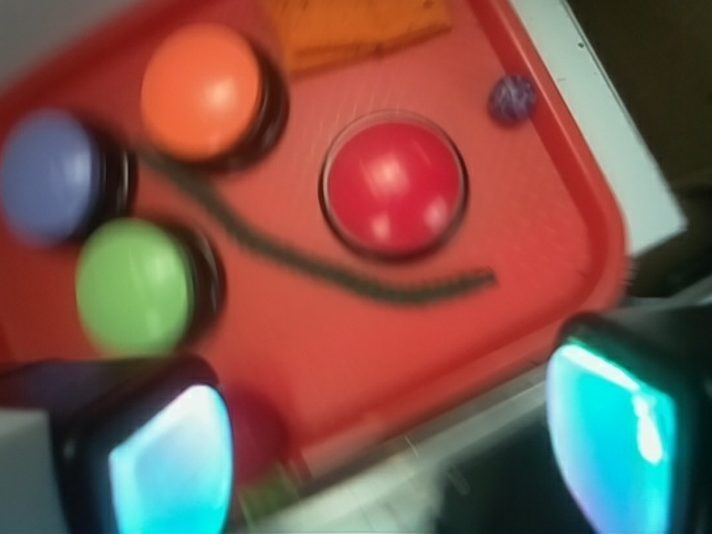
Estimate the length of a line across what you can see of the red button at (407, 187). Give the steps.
True size ≈ 8.1 cm
Opposite edges: (322, 187), (466, 187)
Size in the image = 466 - 322 = 144 px
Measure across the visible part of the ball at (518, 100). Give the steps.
True size ≈ 2.6 cm
Opposite edges: (488, 100), (535, 100)
Size in the image = 535 - 488 = 47 px
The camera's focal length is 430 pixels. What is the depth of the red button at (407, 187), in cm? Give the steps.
Depth = focal length · true size / size in the image = 430 · 8.1 / 144 = 24.2 cm
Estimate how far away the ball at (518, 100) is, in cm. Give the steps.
Depth = focal length · true size / size in the image = 430 · 2.6 / 47 = 23.8 cm
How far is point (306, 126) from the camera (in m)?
0.27
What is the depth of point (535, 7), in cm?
27.3
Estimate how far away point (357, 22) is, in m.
0.26
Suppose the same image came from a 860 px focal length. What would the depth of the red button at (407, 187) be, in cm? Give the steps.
Depth = focal length · true size / size in the image = 860 · 8.1 / 144 = 48.4 cm
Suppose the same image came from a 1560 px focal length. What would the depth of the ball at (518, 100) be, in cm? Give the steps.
Depth = focal length · true size / size in the image = 1560 · 2.6 / 47 = 86.3 cm
